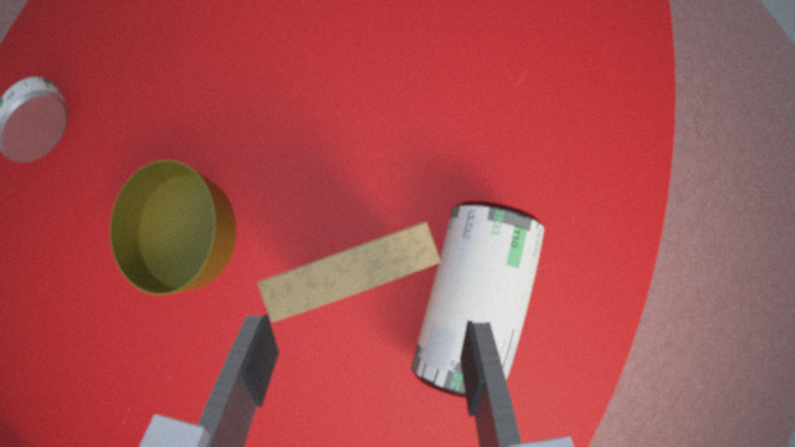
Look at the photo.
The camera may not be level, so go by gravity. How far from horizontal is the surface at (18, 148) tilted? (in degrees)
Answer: 90
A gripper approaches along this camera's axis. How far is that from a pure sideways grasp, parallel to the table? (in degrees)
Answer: 82
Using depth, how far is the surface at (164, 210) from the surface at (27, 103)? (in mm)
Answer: 186
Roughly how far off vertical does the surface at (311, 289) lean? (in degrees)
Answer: 90
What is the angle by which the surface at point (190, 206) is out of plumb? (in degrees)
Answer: 90
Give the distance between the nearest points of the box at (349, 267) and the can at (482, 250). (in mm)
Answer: 18
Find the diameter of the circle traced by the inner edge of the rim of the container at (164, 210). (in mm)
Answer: 92
